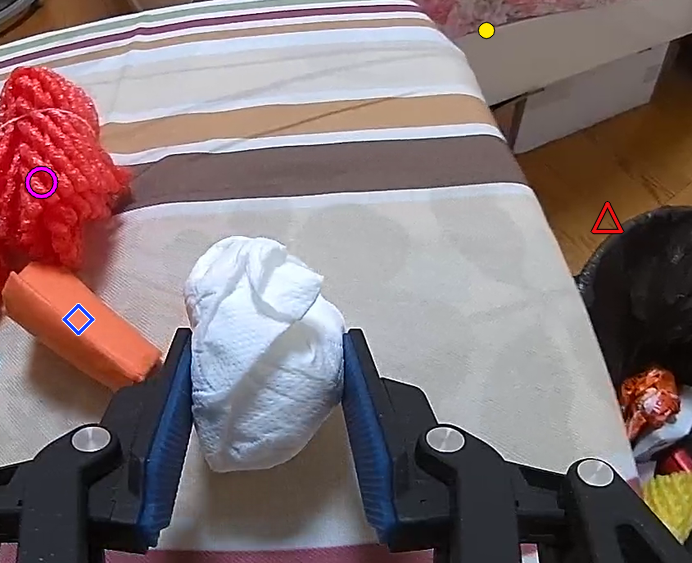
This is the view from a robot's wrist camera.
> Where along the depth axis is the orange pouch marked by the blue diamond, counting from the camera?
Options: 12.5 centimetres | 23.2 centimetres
12.5 centimetres
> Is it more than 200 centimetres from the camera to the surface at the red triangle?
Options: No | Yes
No
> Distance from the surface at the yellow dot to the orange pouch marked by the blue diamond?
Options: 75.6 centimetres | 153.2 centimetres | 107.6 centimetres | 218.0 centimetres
75.6 centimetres
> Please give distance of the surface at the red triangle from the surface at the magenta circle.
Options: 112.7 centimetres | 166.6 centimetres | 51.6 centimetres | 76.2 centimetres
112.7 centimetres
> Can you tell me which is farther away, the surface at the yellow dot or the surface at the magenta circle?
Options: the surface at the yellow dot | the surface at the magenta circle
the surface at the yellow dot
